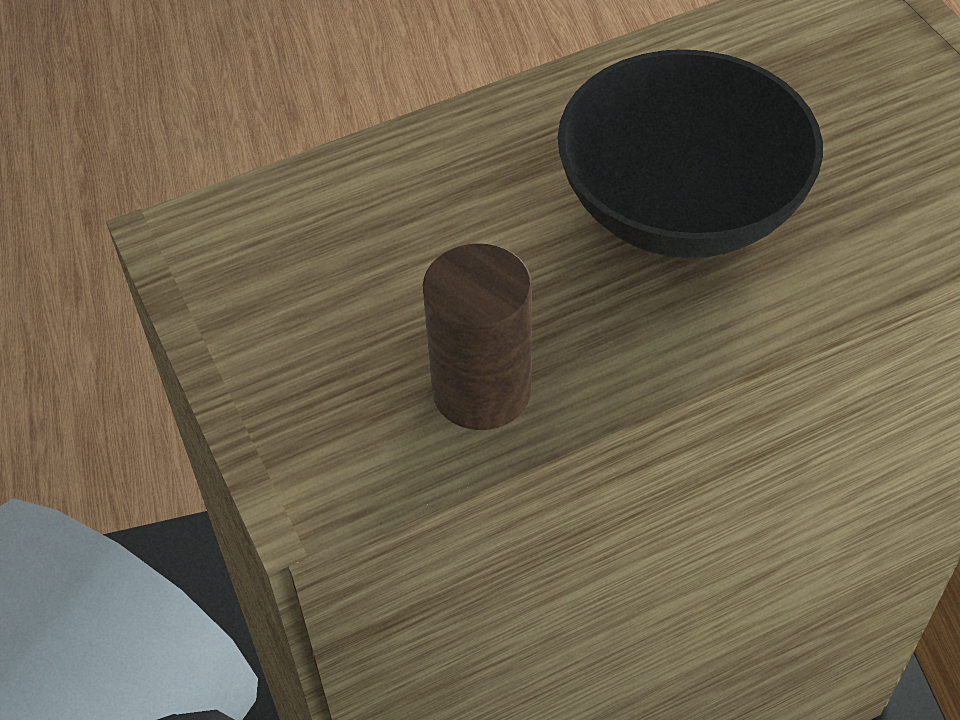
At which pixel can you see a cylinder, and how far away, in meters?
(479,335), 0.505 meters

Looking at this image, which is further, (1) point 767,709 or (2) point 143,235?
(1) point 767,709

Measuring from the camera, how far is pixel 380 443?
0.552 metres

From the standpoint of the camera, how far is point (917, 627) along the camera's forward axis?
931 mm

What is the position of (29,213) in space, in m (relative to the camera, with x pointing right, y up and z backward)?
(-0.691, 0.225, -2.232)

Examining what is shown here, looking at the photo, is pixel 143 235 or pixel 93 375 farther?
pixel 93 375

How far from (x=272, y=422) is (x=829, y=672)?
49.7 cm

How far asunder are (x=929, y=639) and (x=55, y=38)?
174.7cm

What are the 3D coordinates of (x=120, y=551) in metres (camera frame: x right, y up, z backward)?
(-0.095, -0.051, -0.384)

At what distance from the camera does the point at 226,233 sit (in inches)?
24.28

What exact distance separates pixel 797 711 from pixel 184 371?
0.543m

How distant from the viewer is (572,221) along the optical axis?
2.020 ft

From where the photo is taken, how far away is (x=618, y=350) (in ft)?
1.886

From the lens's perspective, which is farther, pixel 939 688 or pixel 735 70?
pixel 939 688

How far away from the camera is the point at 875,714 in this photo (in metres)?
1.046

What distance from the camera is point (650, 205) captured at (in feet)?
2.016

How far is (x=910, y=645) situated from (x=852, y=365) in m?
0.418

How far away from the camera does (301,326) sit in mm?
586
